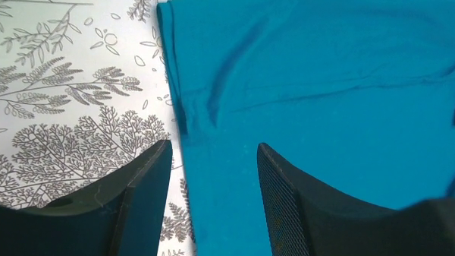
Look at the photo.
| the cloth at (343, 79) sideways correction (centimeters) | right by 12.6 |
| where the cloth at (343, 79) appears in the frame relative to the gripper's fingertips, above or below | above |
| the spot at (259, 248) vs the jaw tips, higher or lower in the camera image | lower |
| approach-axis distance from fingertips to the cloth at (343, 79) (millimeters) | 129 |
